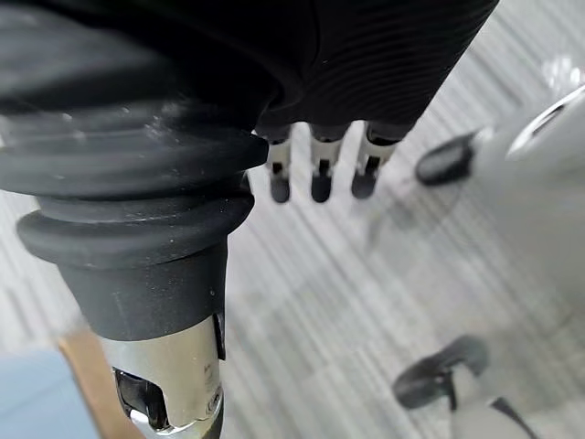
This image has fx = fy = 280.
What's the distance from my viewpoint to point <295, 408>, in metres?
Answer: Point <295, 408> is at a depth of 0.592 metres.
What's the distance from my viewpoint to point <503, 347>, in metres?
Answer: Point <503, 347> is at a depth of 0.509 metres.
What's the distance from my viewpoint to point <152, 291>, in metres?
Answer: Point <152, 291> is at a depth of 0.061 metres.
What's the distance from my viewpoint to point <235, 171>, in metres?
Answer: Point <235, 171> is at a depth of 0.061 metres.
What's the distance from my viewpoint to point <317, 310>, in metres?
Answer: Point <317, 310> is at a depth of 0.582 metres.
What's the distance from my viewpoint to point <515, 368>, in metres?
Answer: Point <515, 368> is at a depth of 0.505 metres.
